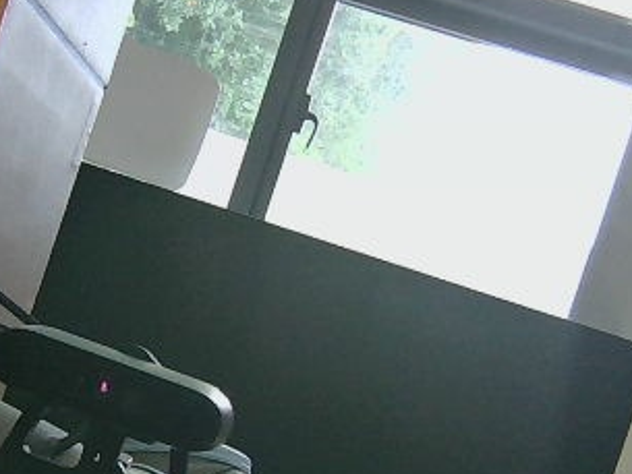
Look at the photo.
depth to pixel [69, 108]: 1.26 metres
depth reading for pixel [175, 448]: 0.33 metres
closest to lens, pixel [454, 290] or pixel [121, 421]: pixel [121, 421]
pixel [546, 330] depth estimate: 2.29 metres
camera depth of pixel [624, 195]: 2.42 metres
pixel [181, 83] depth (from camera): 2.53 metres
